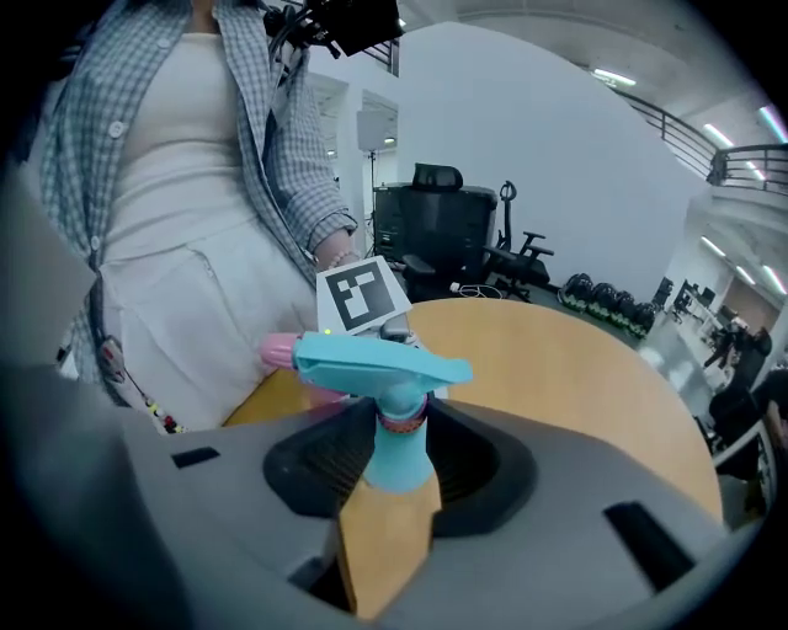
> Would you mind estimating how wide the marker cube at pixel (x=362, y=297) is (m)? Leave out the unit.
0.080
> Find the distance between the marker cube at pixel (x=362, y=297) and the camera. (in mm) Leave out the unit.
163
